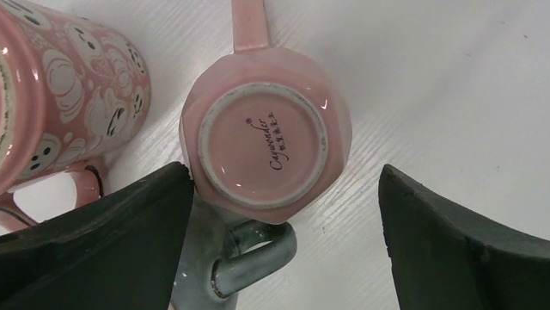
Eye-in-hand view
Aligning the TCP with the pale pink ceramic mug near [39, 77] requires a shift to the left.
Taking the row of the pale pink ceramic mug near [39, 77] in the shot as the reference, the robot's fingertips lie below it.
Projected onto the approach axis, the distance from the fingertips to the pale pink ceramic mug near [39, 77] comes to 15mm.
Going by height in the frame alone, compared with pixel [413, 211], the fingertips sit higher.
